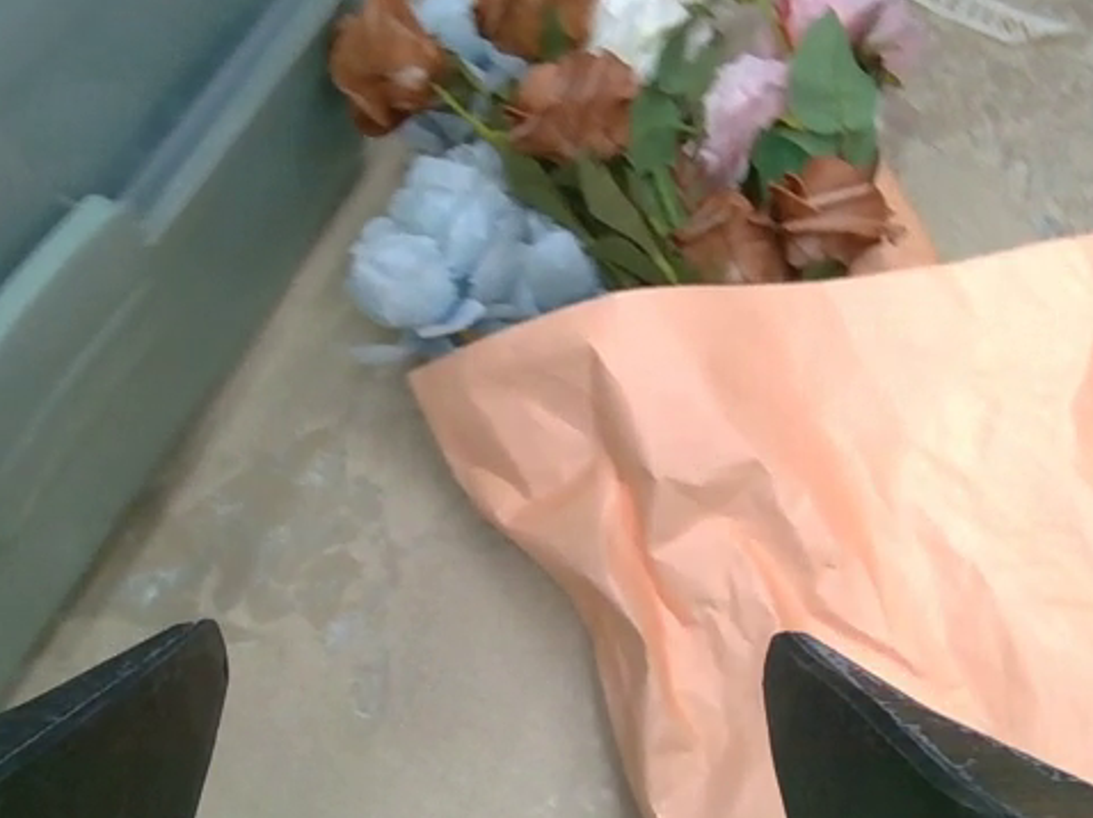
**Question:** Depth of the rust bloom near <389, 60> from the viewer?
**Answer:** 34.9 centimetres

**Question:** Determine the physical width of the rust bloom near <389, 60>.
**Answer:** 3.6 centimetres

